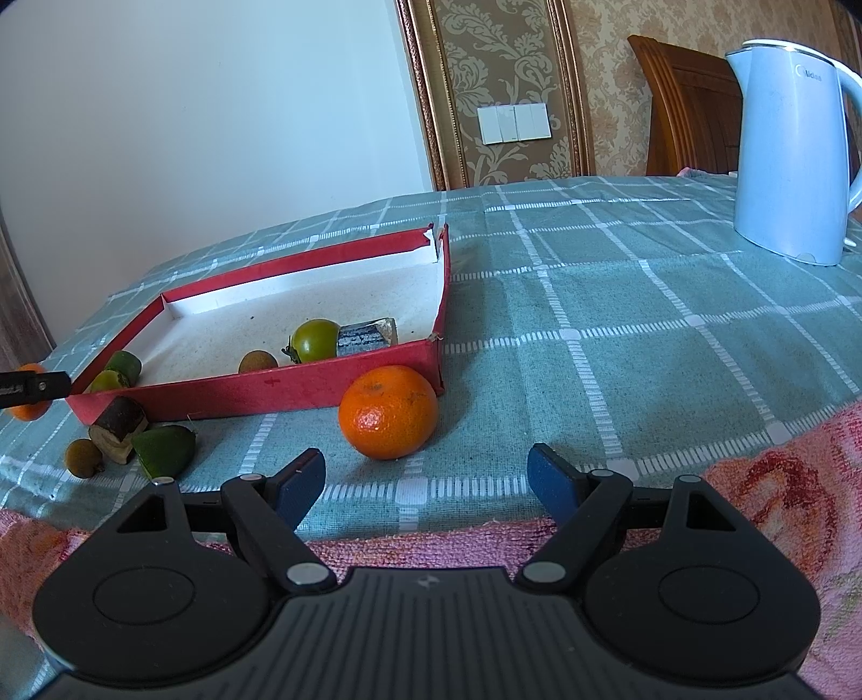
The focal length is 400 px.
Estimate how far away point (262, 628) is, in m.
0.043
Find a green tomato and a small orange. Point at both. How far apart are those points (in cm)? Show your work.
Green tomato: at (312, 341), depth ~ 23.3 cm
Small orange: at (387, 412), depth ~ 16.7 cm
Offset in the image plane ~ 6.1 cm
Depth offset = 23.3 - 16.7 = 6.6 cm
Total distance = sqrt(offset in the image plane**2 + depth offset**2) = sqrt(6.1**2 + 6.6**2) = 9.0 cm
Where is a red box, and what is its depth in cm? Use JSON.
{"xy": [193, 336], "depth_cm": 33.9}
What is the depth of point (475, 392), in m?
0.210
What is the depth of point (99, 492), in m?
0.185
